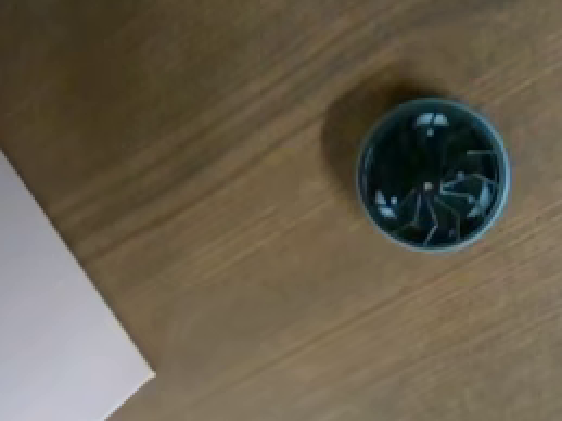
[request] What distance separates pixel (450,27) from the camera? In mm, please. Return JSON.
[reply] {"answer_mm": 245}
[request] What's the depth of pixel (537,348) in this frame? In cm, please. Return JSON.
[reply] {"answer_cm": 25.9}
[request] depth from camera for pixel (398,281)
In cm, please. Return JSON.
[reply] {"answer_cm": 27.0}
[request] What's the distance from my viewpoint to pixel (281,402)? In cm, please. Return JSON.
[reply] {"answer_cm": 29.6}
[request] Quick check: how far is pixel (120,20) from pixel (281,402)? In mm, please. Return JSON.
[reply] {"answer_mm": 163}
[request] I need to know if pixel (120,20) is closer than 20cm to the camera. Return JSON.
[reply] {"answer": false}
